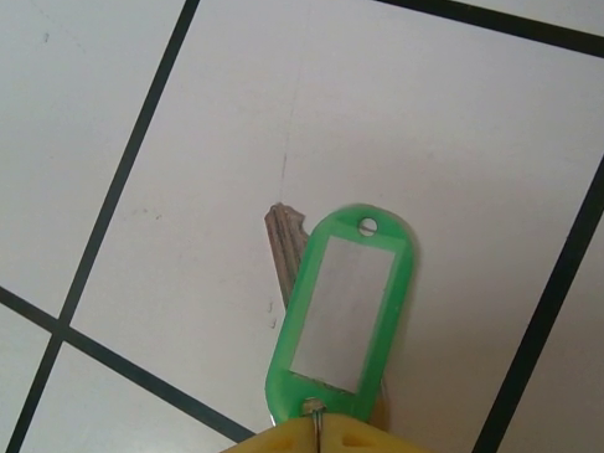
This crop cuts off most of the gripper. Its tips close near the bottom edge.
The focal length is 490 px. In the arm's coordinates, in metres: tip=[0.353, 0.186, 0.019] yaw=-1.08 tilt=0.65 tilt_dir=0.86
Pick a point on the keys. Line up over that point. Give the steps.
Keys: at (344, 313)
Where the gripper would land: (328, 436)
Gap right in the picture ≈ 0.004 m
Gap up in the picture ≈ 0.025 m
Picture right, in the arm's axes = (cos(yaw), sin(yaw)) = (cos(-1.08), sin(-1.08)) = (0.471, -0.882)
Picture up, in the arm's axes = (-sin(yaw), cos(yaw)) = (0.882, 0.471)
Move = gap right · picture right + gap up · picture up = 0.004 · (0.471, -0.882) + 0.025 · (0.882, 0.471) = (0.024, 0.008) m
New position = tip + move = (0.353, 0.186) + (0.024, 0.008) = (0.377, 0.194) m
Distance to move = √(0.024² + 0.008²) = 0.025 m
Lined up before the move (within 0.02 m)? 0.025 ≥ 0.02, so no
